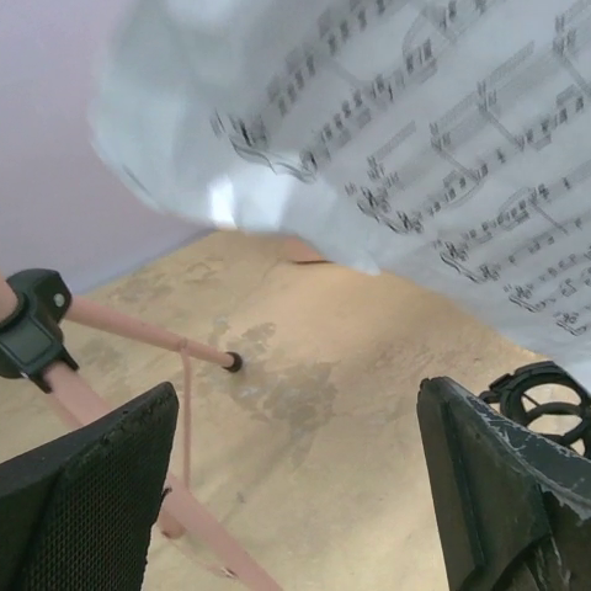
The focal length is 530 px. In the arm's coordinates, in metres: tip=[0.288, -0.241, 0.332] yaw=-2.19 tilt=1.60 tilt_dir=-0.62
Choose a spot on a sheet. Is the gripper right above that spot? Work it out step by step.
Sheet: at (566, 160)
Spot straight below the gripper: below the image
Error right in the image ≈ 0.079 m
Error up in the image ≈ 0.051 m
Image right, in the arm's axes = (cos(yaw), sin(yaw)) = (cos(-2.19), sin(-2.19)) = (-0.580, -0.814)
Image up, in the arm's axes = (-sin(yaw), cos(yaw)) = (0.814, -0.580)
Move = error right · image right + error up · image up = 0.079 · (-0.580, -0.814) + 0.051 · (0.814, -0.580) = (-0.004, -0.094) m
Target = tip + move = (0.288, -0.241) + (-0.004, -0.094) = (0.284, -0.335) m
Distance to move = √((-0.004)² + (-0.094)²) = 0.094 m
Lined up (within 0.02 m)? 0.094 ≥ 0.02, so no
